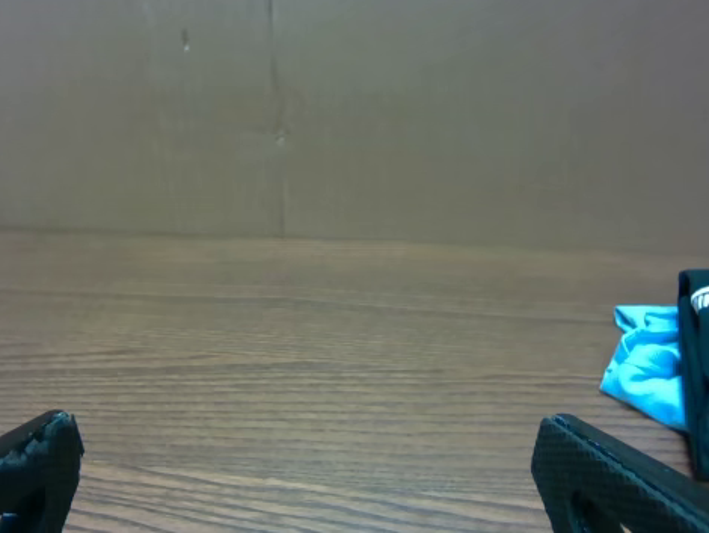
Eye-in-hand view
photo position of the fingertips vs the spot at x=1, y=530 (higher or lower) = higher
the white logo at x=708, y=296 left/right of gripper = right
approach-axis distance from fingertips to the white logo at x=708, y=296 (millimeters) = 239
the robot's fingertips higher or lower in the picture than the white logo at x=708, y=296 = lower
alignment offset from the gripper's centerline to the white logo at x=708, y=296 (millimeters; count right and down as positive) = [290, 99]
